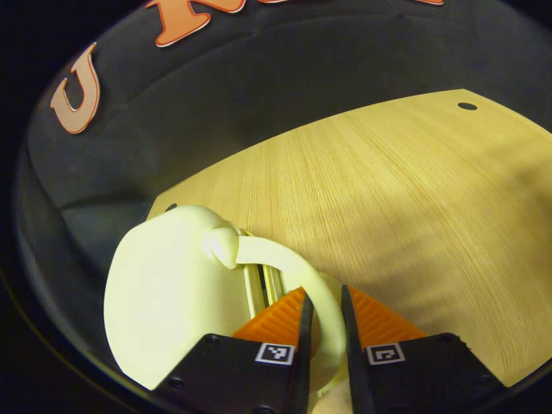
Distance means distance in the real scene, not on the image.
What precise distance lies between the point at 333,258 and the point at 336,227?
0.169 feet

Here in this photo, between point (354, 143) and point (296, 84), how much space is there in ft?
0.699

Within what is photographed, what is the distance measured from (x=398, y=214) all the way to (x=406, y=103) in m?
0.420

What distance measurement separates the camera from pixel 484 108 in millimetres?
268

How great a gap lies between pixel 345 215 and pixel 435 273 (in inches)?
6.01

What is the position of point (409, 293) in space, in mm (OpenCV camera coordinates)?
(131, 104, 165)

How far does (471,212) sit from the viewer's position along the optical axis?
0.176 meters

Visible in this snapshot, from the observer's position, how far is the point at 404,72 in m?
0.353

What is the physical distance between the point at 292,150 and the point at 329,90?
0.645 ft

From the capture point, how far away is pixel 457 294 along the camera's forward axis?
13.0 centimetres

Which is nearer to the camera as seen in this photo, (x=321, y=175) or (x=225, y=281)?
(x=225, y=281)

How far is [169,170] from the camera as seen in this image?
587 mm

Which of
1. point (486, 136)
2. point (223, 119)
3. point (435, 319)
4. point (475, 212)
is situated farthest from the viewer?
point (223, 119)

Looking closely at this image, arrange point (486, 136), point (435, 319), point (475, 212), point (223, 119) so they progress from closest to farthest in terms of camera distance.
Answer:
point (435, 319), point (475, 212), point (486, 136), point (223, 119)

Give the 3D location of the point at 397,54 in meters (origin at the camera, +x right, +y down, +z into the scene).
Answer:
(0.261, -0.431, 0.310)

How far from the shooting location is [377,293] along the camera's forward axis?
7.30 inches

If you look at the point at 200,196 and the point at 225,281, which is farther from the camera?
the point at 200,196

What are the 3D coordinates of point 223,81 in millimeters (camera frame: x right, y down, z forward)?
(-137, -308, 375)

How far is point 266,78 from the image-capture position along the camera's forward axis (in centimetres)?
38.5

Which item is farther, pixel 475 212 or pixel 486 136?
pixel 486 136

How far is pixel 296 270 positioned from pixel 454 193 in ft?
0.811

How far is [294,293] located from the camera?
13.4cm

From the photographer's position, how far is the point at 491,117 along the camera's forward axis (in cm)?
23.9
